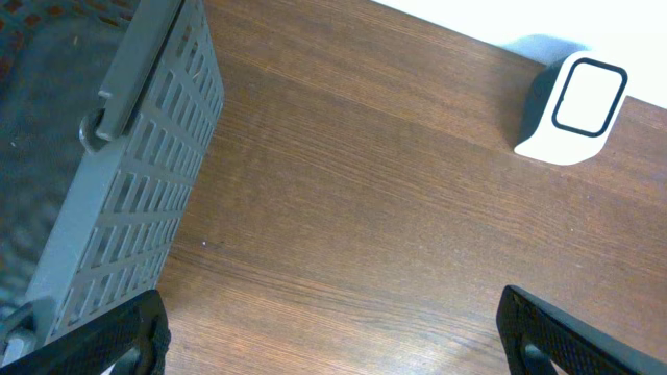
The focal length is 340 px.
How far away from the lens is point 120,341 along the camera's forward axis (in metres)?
0.078

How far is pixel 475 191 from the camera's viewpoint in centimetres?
46.5

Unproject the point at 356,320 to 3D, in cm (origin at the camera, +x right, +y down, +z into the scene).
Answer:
(2.7, 16.9, 43.3)

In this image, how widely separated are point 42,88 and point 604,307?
794 mm

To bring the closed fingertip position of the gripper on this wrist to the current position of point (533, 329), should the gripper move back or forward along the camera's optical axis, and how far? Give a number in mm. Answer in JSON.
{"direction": "back", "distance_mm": 18}

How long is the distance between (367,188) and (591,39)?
1.126ft

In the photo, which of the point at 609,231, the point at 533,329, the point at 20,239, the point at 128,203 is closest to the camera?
the point at 533,329

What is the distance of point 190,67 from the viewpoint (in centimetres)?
25.4

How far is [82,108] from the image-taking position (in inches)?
16.40

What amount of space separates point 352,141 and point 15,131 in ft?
1.360

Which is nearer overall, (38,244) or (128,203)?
(128,203)

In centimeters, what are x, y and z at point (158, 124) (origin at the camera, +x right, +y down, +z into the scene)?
(-11.8, -4.3, 22.4)

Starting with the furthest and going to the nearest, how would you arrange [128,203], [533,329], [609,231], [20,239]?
[609,231]
[20,239]
[128,203]
[533,329]

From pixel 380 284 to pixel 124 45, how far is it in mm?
374

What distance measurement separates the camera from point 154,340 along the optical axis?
9.2cm

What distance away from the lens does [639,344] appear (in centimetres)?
46.3

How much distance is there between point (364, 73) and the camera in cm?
46.8

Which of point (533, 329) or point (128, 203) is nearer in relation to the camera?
point (533, 329)

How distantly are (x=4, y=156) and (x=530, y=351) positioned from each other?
55.3 cm

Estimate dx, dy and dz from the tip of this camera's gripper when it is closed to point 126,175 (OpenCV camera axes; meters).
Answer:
(-0.124, -0.042, 0.106)

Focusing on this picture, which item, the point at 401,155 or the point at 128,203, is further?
the point at 401,155

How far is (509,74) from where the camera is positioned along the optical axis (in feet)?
1.597

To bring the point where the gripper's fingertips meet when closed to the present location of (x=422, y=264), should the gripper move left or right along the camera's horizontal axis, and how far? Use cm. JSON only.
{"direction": "right", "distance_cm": 11.6}

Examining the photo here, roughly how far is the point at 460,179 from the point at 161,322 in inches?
17.07

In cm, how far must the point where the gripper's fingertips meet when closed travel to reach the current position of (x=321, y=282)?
35.0

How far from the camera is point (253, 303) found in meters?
0.424

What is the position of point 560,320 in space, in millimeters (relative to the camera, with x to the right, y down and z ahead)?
(49, 29, 73)
